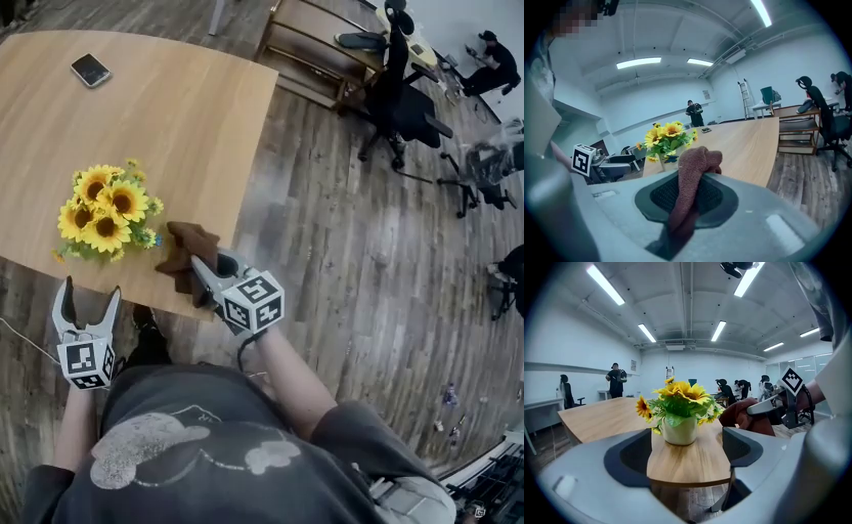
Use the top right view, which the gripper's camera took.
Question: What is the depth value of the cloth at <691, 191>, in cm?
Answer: 9 cm.

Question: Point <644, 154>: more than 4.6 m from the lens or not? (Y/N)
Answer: N

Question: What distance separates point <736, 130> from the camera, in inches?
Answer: Around 18 in.

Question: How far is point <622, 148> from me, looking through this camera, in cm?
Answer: 245 cm or so.

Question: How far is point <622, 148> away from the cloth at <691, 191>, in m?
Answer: It comes to 3.59 m.

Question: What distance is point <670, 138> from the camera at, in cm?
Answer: The camera is 23 cm from point <670, 138>.

